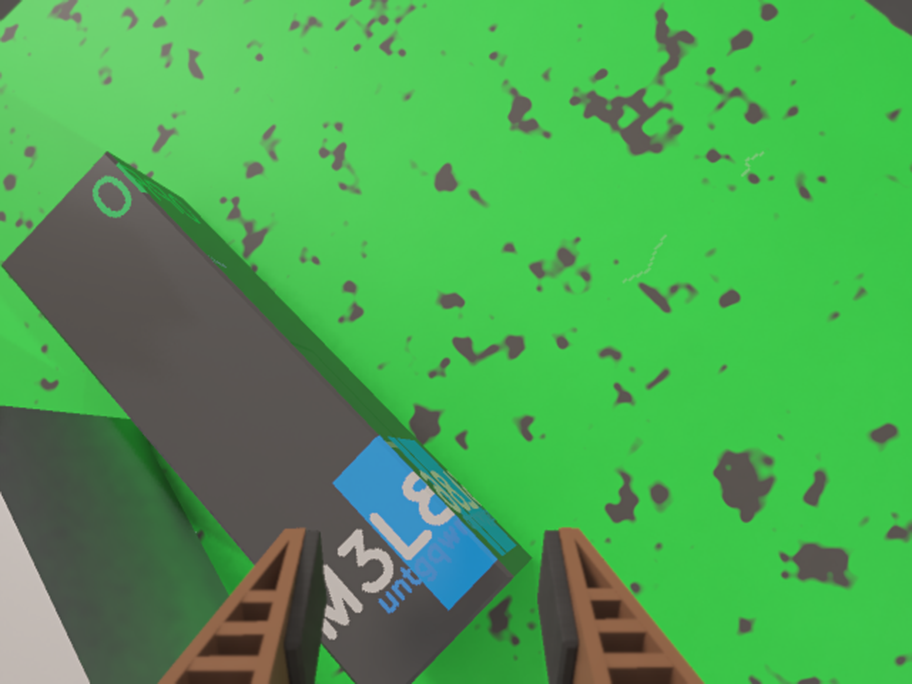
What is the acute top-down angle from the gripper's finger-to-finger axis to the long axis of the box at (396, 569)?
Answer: about 45°
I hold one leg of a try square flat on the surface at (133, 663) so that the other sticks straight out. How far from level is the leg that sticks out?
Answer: about 0°
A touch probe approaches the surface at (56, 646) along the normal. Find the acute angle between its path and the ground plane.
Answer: about 90°
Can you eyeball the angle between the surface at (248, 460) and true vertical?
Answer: about 90°
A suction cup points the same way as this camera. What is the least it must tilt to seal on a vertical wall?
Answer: about 75°
